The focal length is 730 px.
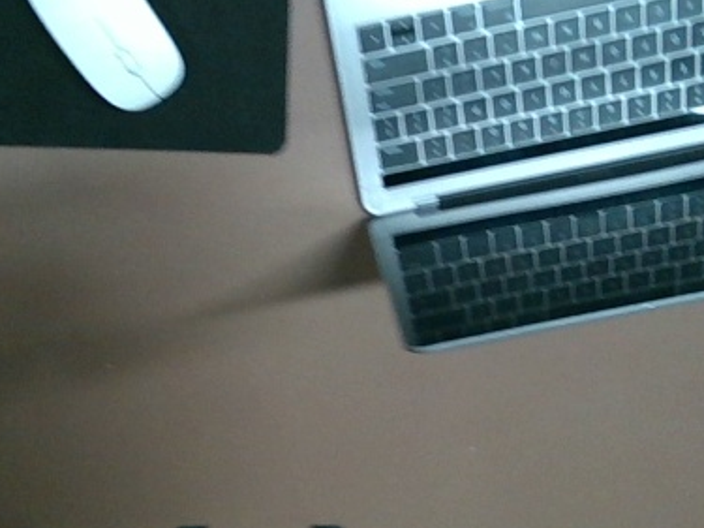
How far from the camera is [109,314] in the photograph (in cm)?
50.4

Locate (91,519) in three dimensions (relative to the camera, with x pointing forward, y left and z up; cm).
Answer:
(55.9, 20.8, -20.4)

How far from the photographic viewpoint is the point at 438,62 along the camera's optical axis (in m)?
0.459

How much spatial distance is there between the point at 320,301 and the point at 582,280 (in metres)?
0.217

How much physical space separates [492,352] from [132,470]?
28.9cm

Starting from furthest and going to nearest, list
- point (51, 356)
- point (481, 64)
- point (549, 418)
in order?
point (549, 418)
point (51, 356)
point (481, 64)

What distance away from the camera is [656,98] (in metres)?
0.477

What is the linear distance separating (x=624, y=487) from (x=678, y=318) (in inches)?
5.79

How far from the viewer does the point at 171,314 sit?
507 mm

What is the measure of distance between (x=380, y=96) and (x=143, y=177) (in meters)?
0.162

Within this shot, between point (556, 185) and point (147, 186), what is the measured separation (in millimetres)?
267

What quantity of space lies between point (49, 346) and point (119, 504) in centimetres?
14.3

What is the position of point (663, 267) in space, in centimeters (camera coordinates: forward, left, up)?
(33.5, -13.9, -0.2)

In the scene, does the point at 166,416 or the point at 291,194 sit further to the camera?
the point at 166,416

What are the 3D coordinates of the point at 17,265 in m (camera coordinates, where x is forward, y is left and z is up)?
(0.487, 0.231, -0.001)

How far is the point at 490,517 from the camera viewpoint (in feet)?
1.918

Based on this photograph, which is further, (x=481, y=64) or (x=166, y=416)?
(x=166, y=416)

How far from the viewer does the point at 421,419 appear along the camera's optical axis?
1.804 feet

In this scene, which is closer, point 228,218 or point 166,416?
point 228,218

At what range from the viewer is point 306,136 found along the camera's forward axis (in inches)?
18.66

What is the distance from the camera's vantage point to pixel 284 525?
0.574m

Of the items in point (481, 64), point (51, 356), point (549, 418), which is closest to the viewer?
point (481, 64)

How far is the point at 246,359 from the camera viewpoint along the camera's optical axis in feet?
1.716
